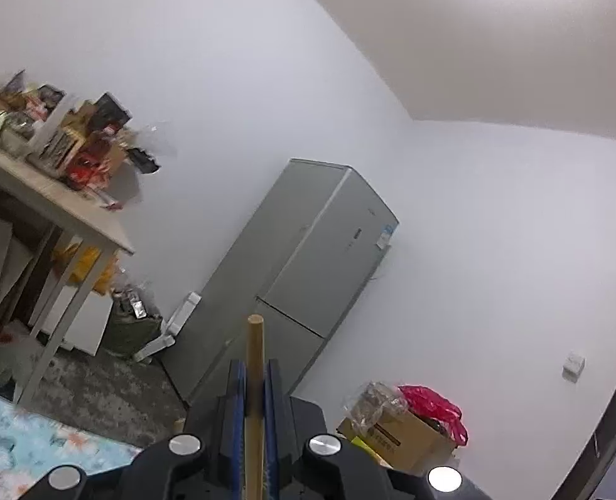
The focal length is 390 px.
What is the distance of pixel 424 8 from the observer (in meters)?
2.101

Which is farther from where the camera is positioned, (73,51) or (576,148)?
(576,148)

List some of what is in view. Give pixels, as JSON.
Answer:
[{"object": "wooden chopstick", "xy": [254, 442]}]

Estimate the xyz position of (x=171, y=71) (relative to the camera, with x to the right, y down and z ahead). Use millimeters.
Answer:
(-778, -1086, 2038)

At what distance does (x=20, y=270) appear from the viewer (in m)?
1.209

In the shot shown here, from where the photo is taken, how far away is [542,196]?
2025 mm

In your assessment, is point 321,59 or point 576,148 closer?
point 576,148

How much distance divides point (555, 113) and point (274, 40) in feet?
6.472

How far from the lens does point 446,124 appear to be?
2925mm

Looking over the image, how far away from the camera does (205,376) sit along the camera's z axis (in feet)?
6.455

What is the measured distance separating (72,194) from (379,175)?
2.430m

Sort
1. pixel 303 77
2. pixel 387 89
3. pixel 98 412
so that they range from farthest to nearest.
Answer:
pixel 387 89 → pixel 303 77 → pixel 98 412

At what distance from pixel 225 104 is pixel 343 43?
3.749ft

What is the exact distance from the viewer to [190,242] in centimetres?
234.6

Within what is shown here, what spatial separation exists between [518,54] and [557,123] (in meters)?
0.568

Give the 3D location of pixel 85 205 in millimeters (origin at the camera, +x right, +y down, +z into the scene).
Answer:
(-704, -154, 1083)

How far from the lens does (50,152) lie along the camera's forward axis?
109.1 centimetres

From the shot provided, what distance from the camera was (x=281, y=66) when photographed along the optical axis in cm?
243.9
